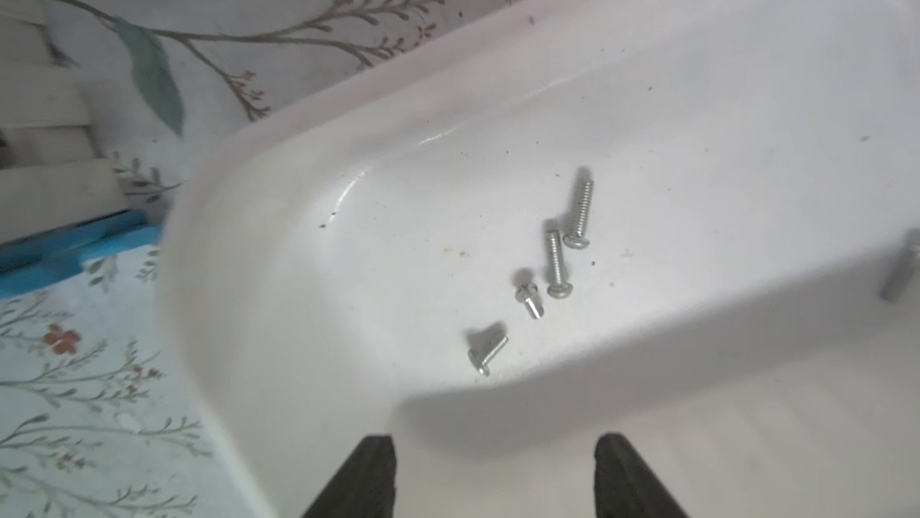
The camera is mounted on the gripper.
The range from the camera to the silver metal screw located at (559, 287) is 15.5 cm.
